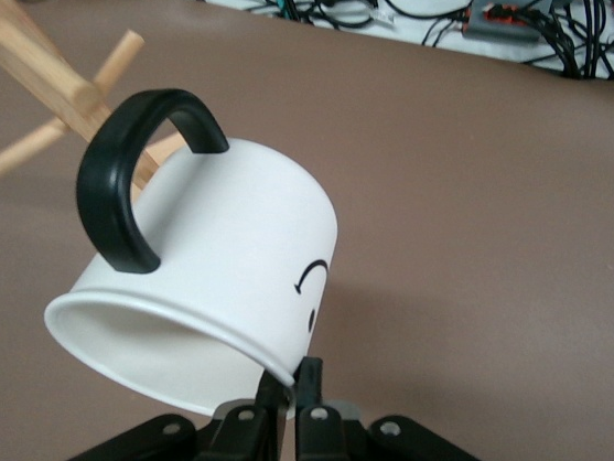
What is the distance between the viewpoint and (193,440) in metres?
0.111

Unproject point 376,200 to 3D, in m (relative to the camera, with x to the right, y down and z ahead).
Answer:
(0.079, -0.034, 0.485)

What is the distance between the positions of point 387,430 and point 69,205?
47.5 cm

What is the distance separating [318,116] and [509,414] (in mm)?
388

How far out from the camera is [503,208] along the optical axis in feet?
1.587

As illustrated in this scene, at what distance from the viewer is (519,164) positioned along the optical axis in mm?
496

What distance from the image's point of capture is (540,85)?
20.54 inches

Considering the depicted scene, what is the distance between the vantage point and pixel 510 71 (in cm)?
52.6

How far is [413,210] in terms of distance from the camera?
482 mm

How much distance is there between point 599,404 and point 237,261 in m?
0.476

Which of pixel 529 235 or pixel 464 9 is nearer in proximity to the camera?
pixel 529 235

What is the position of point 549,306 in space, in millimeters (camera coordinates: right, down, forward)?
(267, 83, 458)

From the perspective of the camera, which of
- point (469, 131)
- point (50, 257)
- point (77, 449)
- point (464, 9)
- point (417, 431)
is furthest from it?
point (464, 9)

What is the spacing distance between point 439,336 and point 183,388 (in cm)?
32.9

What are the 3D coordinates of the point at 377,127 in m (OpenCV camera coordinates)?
(0.084, -0.122, 0.506)

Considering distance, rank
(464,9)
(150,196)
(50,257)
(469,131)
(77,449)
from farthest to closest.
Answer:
1. (464,9)
2. (469,131)
3. (50,257)
4. (77,449)
5. (150,196)

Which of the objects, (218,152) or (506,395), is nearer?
(218,152)

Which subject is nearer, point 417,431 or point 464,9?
point 417,431

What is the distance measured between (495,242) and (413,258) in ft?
0.316

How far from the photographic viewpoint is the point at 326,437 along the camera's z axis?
106 mm

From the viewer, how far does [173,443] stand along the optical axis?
105 mm

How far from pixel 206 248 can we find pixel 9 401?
16.99 inches

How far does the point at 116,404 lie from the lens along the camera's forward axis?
0.430 metres
